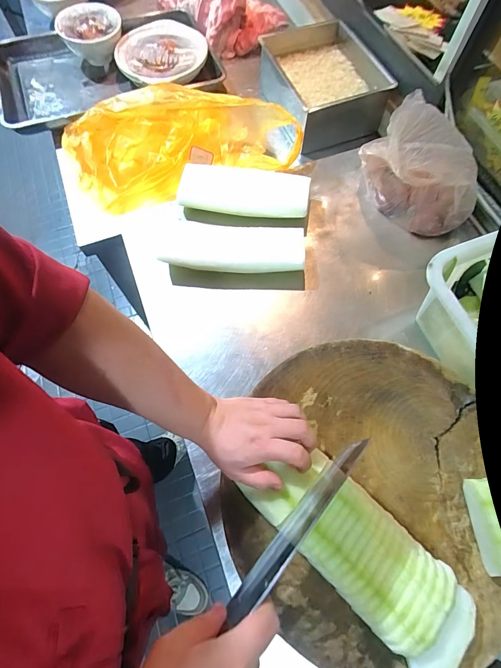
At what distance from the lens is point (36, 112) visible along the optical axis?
927 millimetres

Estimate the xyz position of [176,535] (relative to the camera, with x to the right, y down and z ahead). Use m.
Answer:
(-0.254, 0.693, 1.173)

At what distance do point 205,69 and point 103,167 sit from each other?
19.08 inches

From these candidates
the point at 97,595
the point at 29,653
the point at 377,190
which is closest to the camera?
the point at 29,653

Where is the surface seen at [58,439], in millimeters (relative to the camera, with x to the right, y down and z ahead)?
(-123, 68, 218)

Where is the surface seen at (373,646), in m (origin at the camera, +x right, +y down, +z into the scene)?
(0.141, 0.358, 0.391)

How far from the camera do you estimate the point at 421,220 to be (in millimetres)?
734

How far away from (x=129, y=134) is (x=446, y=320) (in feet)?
2.590

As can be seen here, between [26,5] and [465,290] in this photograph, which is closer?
[465,290]

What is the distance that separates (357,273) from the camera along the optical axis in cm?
69.6

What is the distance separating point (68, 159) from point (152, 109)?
25.0 cm

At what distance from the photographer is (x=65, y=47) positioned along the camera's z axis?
975 millimetres

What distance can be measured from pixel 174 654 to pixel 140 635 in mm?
90

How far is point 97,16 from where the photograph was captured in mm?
927

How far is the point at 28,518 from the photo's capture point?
0.201 m

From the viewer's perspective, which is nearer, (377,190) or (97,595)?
(97,595)

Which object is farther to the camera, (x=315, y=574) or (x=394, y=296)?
(x=394, y=296)

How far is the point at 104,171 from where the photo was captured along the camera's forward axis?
76.6cm

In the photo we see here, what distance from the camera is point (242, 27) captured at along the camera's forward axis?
104.7cm

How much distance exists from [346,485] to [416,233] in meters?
0.571

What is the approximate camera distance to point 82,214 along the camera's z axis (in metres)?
0.973

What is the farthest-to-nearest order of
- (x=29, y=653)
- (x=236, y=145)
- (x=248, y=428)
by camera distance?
(x=236, y=145) > (x=248, y=428) > (x=29, y=653)

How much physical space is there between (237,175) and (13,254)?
1.840ft
